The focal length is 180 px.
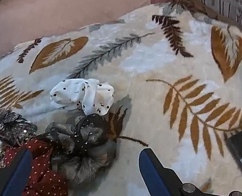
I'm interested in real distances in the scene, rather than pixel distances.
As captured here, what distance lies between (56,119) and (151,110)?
0.146 meters

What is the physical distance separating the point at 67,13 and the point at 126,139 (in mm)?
448

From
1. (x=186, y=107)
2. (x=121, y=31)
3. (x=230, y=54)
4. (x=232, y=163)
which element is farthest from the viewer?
(x=121, y=31)

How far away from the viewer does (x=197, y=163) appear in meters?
0.198

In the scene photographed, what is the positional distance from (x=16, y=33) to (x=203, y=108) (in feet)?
1.851

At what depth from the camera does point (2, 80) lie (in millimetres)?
374

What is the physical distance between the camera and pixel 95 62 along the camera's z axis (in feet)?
1.199

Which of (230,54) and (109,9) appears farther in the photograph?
(109,9)

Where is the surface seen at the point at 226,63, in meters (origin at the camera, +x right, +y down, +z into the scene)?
(0.209, -0.065, 0.310)

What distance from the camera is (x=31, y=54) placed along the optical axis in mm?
437

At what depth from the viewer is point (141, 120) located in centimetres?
25.5

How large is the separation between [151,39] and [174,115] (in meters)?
0.214

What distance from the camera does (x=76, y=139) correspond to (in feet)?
0.646

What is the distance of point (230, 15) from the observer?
39.6 centimetres

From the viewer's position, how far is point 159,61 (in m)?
0.334

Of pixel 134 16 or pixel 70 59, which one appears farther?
pixel 134 16

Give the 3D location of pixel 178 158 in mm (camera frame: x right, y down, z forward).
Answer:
(72, 71, 208)
